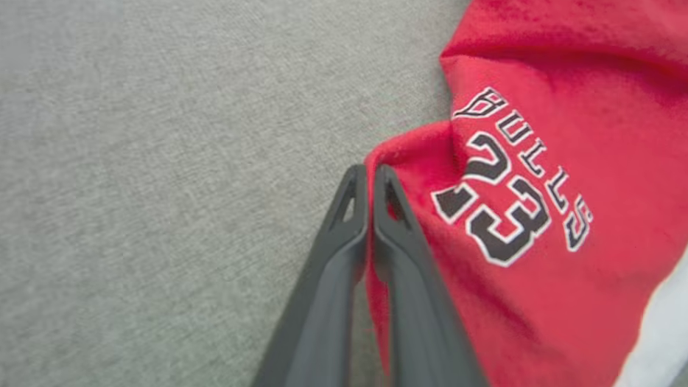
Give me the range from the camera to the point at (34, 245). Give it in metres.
0.114
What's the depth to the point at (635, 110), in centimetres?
15.2
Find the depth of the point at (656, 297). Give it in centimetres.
12.5
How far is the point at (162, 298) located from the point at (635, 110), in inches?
8.0
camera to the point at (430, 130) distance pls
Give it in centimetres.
11.8
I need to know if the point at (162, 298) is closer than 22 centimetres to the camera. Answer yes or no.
yes
